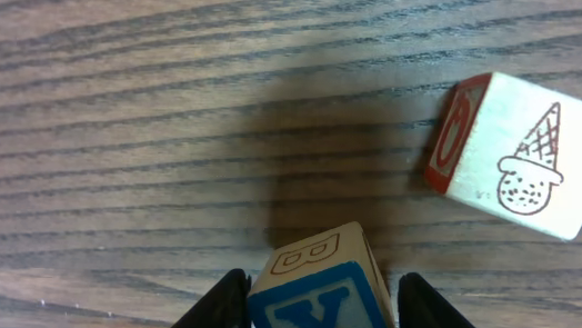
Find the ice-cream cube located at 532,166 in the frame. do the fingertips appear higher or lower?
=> In the frame, the fingertips appear lower than the ice-cream cube located at 532,166.
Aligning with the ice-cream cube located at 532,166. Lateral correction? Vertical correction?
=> That's 1.7 in right and 1.5 in up.
